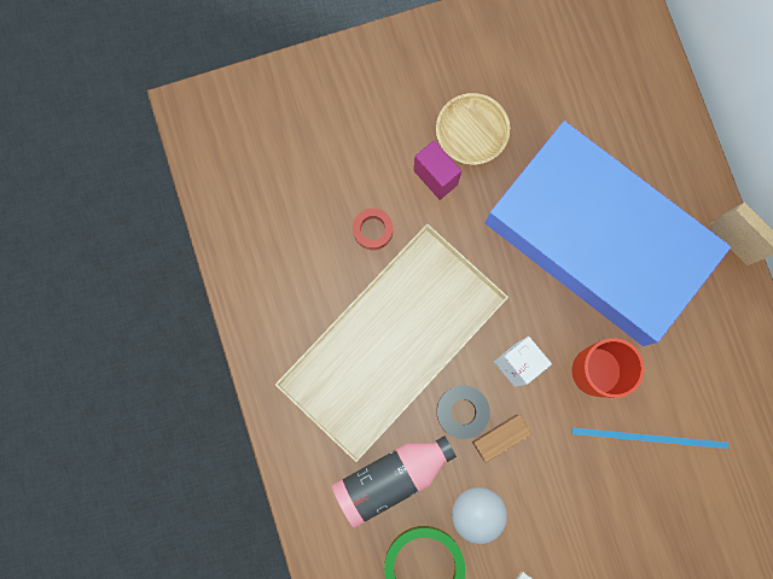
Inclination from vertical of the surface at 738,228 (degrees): 0 degrees
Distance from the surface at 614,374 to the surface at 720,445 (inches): 6.2 inches
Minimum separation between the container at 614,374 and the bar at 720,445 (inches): 1.6 inches
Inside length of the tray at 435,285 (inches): 10.9 inches
